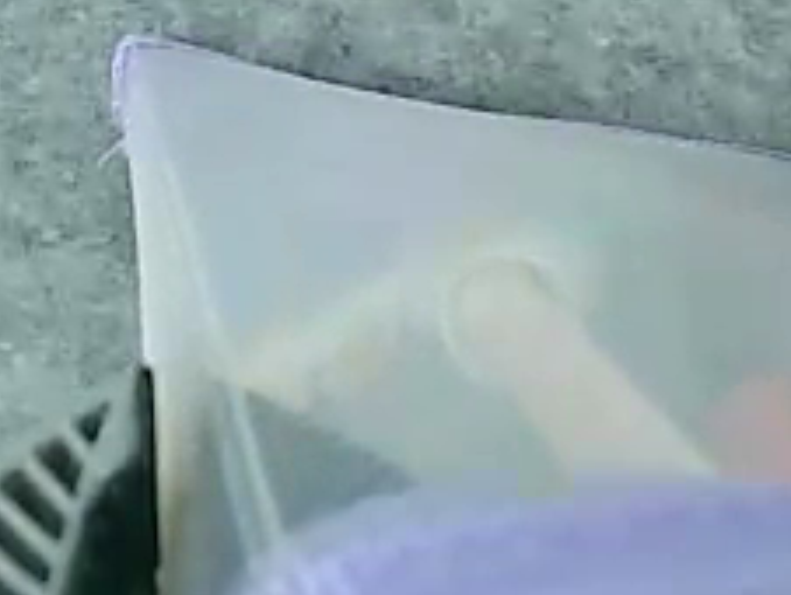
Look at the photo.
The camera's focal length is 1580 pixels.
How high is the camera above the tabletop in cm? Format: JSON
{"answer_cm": 28.0}
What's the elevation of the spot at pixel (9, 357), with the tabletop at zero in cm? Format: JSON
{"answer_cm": 0.0}
